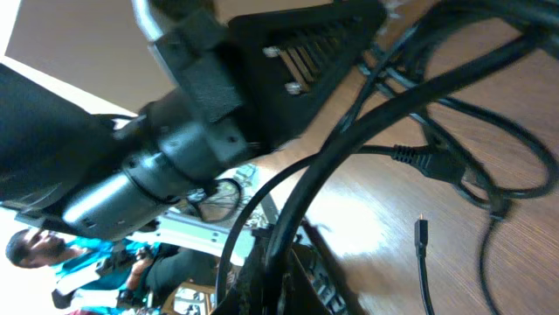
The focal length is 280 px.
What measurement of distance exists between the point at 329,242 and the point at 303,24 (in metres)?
0.509

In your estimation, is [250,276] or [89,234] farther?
[89,234]

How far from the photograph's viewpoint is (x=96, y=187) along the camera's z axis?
0.145m

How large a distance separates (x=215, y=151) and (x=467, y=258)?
0.376 metres

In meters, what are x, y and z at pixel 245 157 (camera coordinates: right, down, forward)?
(-0.015, 0.000, 0.135)

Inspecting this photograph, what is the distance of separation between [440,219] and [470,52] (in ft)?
0.934

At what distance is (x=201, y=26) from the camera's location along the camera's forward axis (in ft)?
0.386

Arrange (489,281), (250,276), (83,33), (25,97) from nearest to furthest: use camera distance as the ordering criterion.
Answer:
(250,276) → (25,97) → (489,281) → (83,33)

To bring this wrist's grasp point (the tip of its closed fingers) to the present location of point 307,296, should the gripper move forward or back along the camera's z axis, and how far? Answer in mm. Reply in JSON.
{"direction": "back", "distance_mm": 33}

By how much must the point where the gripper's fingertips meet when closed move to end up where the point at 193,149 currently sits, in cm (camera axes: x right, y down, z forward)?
(-4.1, -3.9, 4.4)

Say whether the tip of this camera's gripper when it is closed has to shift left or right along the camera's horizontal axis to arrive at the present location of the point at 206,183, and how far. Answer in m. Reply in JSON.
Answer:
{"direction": "left", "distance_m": 0.039}

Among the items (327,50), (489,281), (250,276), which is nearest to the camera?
(250,276)

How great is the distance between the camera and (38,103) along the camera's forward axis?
0.118 metres

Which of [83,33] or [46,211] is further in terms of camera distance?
[83,33]

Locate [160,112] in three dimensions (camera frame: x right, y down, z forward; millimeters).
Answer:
(-59, -23, 143)

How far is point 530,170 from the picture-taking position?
33.7cm

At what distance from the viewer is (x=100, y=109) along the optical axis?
0.821 metres

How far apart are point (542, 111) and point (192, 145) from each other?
1.415 feet

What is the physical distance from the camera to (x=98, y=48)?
0.756 metres

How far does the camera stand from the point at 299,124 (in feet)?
0.459

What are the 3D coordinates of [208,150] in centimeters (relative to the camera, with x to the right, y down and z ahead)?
(-3.4, -0.3, 13.9)

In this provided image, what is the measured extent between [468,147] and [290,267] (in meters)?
0.436

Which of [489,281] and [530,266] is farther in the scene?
[489,281]

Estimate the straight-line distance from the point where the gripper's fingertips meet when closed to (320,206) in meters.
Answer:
0.567

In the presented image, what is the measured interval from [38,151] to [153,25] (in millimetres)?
80

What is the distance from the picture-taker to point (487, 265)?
0.338 meters

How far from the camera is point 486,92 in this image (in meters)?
0.419
